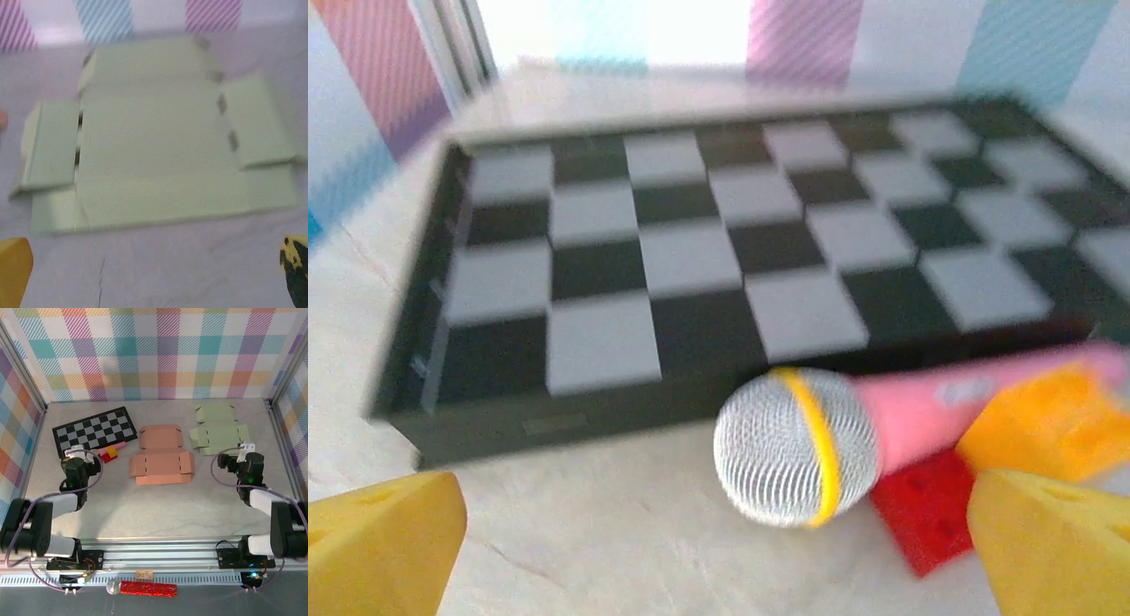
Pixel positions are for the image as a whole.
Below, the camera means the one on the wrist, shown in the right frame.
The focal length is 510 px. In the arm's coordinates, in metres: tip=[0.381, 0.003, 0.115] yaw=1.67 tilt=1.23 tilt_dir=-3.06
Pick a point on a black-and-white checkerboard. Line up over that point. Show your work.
Black-and-white checkerboard: pixel (693, 257)
Where the gripper would land: (708, 592)
Gap right in the picture ≈ -0.007 m
Gap up in the picture ≈ 0.131 m
Picture right, in the arm's axes = (cos(yaw), sin(yaw)) = (cos(1.67), sin(1.67)) = (-0.099, 0.995)
Picture up, in the arm's axes = (-sin(yaw), cos(yaw)) = (-0.995, -0.099)
Move = gap right × picture right + gap up × picture up = -0.007 × (-0.099, 0.995) + 0.131 × (-0.995, -0.099) = (-0.130, -0.020) m
Target = tip + move = (0.381, 0.003) + (-0.130, -0.020) = (0.251, -0.017) m
Distance to move = √((-0.130)² + (-0.020)²) = 0.132 m
Lined up before the move (within 0.02 m)? 0.132 ≥ 0.02, so no
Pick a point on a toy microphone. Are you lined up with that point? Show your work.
Toy microphone: pixel (874, 430)
Where the gripper would land: (708, 592)
Gap right in the picture ≈ 0.054 m
Gap up in the picture ≈ 0.046 m
Picture right, in the arm's axes = (cos(yaw), sin(yaw)) = (cos(1.67), sin(1.67)) = (-0.099, 0.995)
Picture up, in the arm's axes = (-sin(yaw), cos(yaw)) = (-0.995, -0.099)
Move = gap right × picture right + gap up × picture up = 0.054 × (-0.099, 0.995) + 0.046 × (-0.995, -0.099) = (-0.051, 0.049) m
Target = tip + move = (0.381, 0.003) + (-0.051, 0.049) = (0.330, 0.052) m
Distance to move = √((-0.051)² + 0.049²) = 0.071 m
Lined up (within 0.02 m)? 0.071 ≥ 0.02, so no
